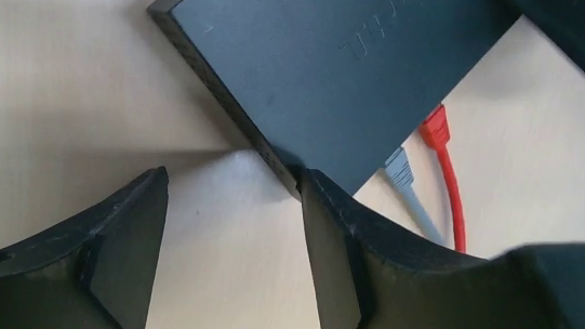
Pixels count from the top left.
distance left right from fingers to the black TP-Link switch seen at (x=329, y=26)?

right: 0.032 m

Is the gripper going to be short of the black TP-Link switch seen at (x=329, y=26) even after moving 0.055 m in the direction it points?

no

